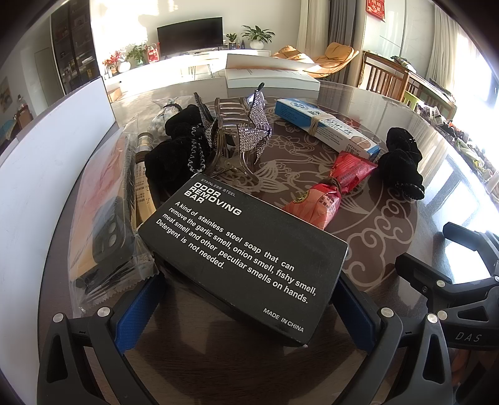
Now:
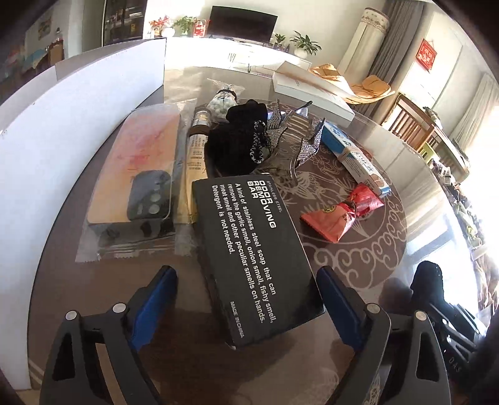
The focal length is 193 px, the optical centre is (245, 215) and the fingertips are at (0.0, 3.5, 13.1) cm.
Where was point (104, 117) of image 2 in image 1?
[61, 173]
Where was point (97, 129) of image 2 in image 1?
[56, 187]
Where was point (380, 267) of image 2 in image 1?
[391, 245]
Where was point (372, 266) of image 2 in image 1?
[381, 248]
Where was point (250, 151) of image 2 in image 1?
[188, 162]
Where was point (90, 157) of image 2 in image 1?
[60, 214]
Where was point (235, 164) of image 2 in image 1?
[177, 180]
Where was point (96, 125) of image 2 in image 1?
[54, 183]
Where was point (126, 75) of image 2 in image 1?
[72, 125]
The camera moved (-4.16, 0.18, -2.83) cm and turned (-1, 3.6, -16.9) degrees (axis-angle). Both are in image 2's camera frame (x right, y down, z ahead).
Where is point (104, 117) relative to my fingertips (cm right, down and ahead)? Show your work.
Same point in image 1: (61, 173)
Lens distortion: too large to triangulate
Depth by eye ~ 15.7 cm
Right of the camera ~ -16.4 cm
Down from the camera ~ -11.3 cm
From the fingertips = (right, down, depth) - fingertips = (-16.4, -11.3, 15.7) - (0.0, 3.5, 13.1) = (-16.4, -14.8, 2.6) cm
Between the fingers? no
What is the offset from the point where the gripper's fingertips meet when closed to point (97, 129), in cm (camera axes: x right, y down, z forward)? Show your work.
Same point in image 1: (56, 187)
Lens distortion: too large to triangulate
Depth by eye ~ 15.1 cm
Right of the camera ~ -16.6 cm
Down from the camera ~ -9.6 cm
From the fingertips = (right, down, depth) - fingertips = (-16.6, -9.6, 15.1) - (0.0, 3.5, 13.1) = (-16.6, -13.1, 2.0) cm
Between the fingers? no
